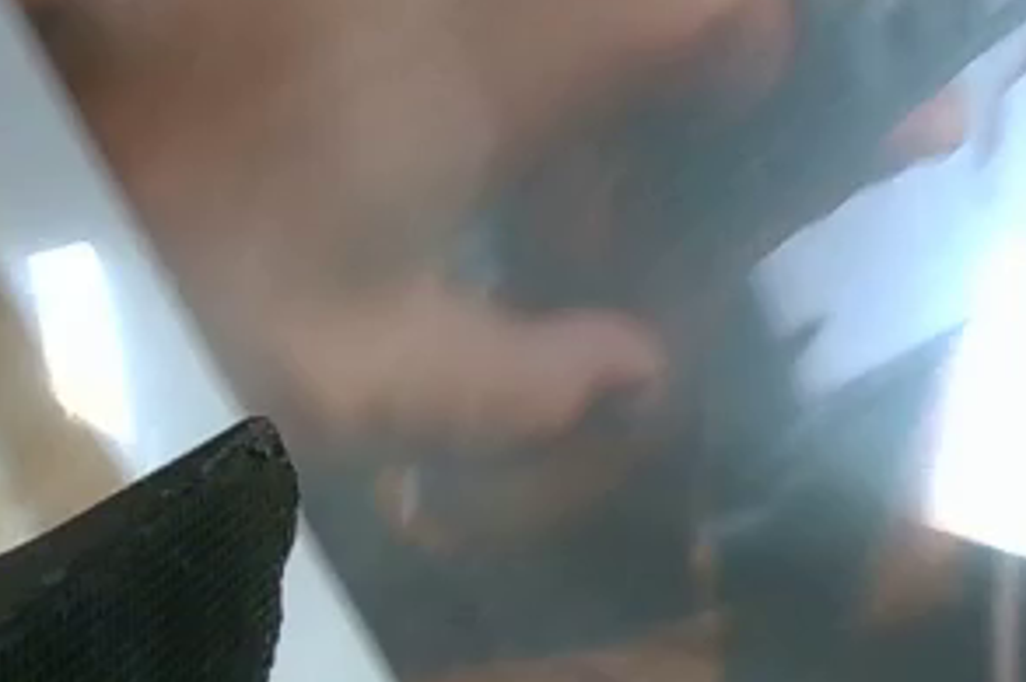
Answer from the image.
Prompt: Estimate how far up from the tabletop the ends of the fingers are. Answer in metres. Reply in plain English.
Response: The tool tip's height over the tabletop is 0.083 m.

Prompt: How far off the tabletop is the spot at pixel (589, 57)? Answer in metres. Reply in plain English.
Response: Measured up from the tabletop, the spot at pixel (589, 57) is at 0.000 m.

